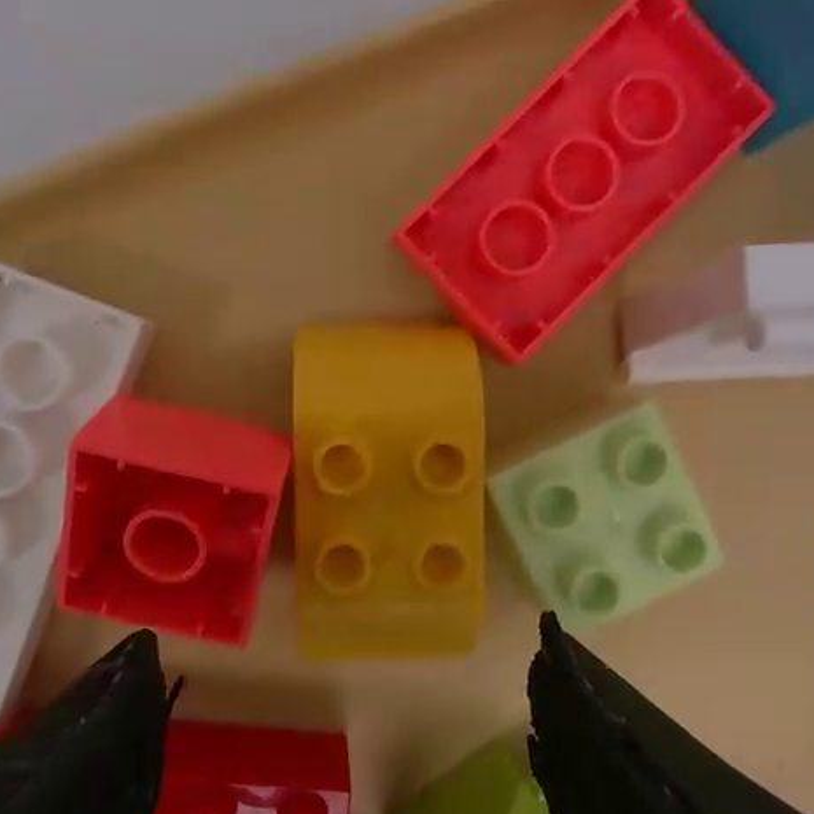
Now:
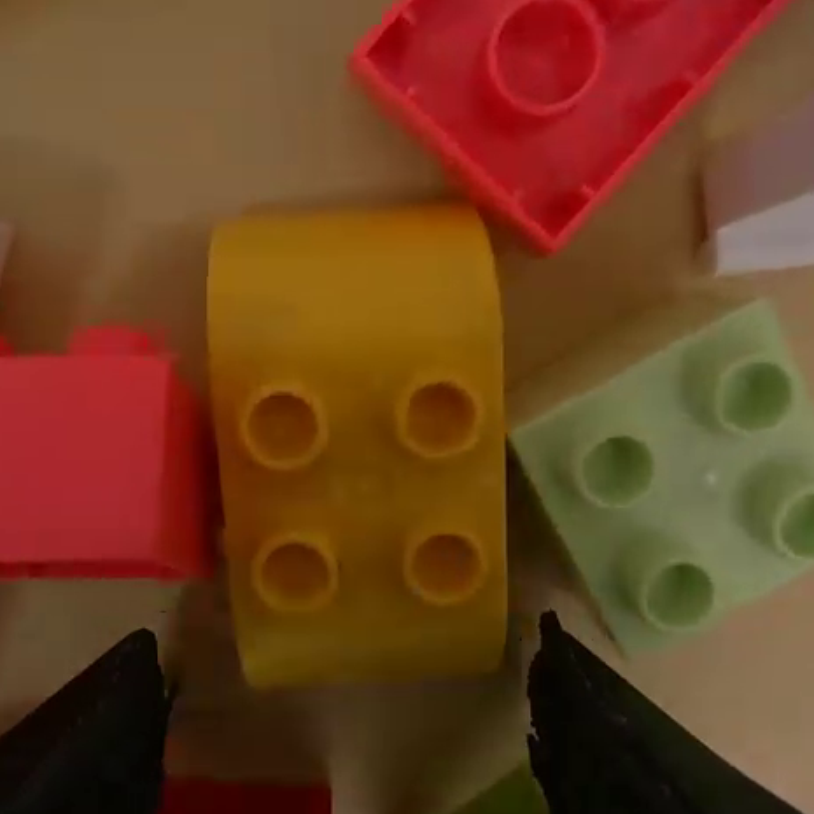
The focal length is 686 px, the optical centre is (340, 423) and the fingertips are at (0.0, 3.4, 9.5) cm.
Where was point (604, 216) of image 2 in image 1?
[553, 341]
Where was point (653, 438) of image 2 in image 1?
[580, 488]
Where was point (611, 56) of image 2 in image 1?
[558, 243]
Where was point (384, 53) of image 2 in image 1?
[415, 232]
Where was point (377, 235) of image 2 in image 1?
[405, 346]
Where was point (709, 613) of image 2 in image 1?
[617, 606]
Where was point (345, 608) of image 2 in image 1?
[374, 592]
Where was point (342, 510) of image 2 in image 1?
[376, 524]
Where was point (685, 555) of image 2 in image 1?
[600, 567]
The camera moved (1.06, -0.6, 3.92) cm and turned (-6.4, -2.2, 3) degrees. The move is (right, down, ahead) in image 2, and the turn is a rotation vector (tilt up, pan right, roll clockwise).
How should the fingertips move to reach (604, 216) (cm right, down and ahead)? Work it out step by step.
Same point in image 1: (553, 341)
Lens distortion: small
Corrected for the turn = (553, 341) rotated by (6.4, 2.2, -3) degrees = (580, 248)
Disparity in y = 248 - 216 = 32 px
Pixels from centre = 248 - 423 = -175 px
Depth = (focal length · move down - pixels from centre · move ahead) / disparity = (686 · (-0.6) - (-175) · 3.92) / 32 = (-411.6 - (-686)) / 32 = 274.4 / 32 = 8.6 cm
Right of the camera = (x - centre x) · depth / focal length = (604 - 340) · 8.6 / 686 = 3.3 cm
Down from the camera = (y - centre y) · depth / focal length = (216 - 423) · 8.6 / 686 = -2.6 cm
From the fingertips = (right, down, depth) - fingertips = (3.3, -2.6, 8.6) - (0.0, 3.4, 9.5) = (3.3, -6.0, -0.9) cm
Would closing now pinch that exact spot? no
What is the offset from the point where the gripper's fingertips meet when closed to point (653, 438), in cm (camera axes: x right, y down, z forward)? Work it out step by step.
Same point in image 1: (580, 488)
Lens distortion: small
Corrected for the turn = (580, 488) rotated by (6.4, 2.2, -3) degrees = (610, 398)
Disparity in x = 610 - 653 = -43 px
Pixels from centre = 610 - 340 = 270 px
Depth = (focal length · move right - pixels from centre · move ahead) / disparity = (686 · 1.06 - 270 · 3.92) / (-43) = (727.16 - 1058.4) / (-43) = -331.24 / (-43) = 7.7 cm
Right of the camera = (x - centre x) · depth / focal length = (653 - 340) · 7.7 / 686 = 3.5 cm
Down from the camera = (y - centre y) · depth / focal length = (438 - 423) · 7.7 / 686 = 0.2 cm
From the fingertips = (right, down, depth) - fingertips = (3.5, 0.2, 7.7) - (0.0, 3.4, 9.5) = (3.5, -3.2, -1.8) cm
Would closing now pinch that exact spot? no
